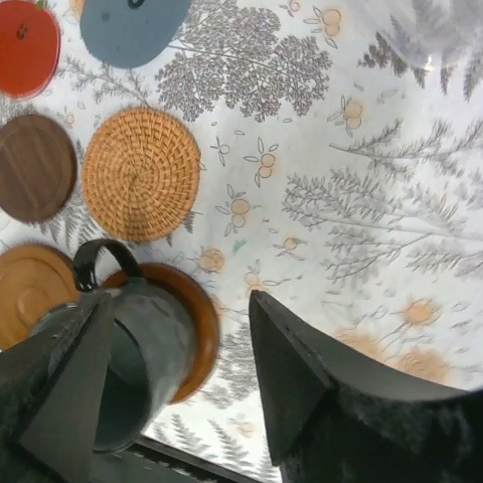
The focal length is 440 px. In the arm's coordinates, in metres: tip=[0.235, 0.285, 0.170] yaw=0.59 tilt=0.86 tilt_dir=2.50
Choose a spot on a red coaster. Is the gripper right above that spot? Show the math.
Red coaster: pixel (19, 29)
Where the gripper would land: (270, 253)
Error right in the picture ≈ -0.204 m
Error up in the picture ≈ 0.180 m
Picture right, in the arm's axes = (cos(yaw), sin(yaw)) = (cos(0.59), sin(0.59)) = (0.831, 0.556)
Picture up, in the arm's axes = (-sin(yaw), cos(yaw)) = (-0.556, 0.831)
Move = error right × picture right + error up × picture up = -0.204 × (0.831, 0.556) + 0.180 × (-0.556, 0.831) = (-0.270, 0.036) m
Target = tip + move = (0.235, 0.285) + (-0.270, 0.036) = (-0.035, 0.321) m
Length of the move = √((-0.270)² + 0.036²) = 0.272 m
Lined up (within 0.02 m)? 0.272 ≥ 0.02, so no
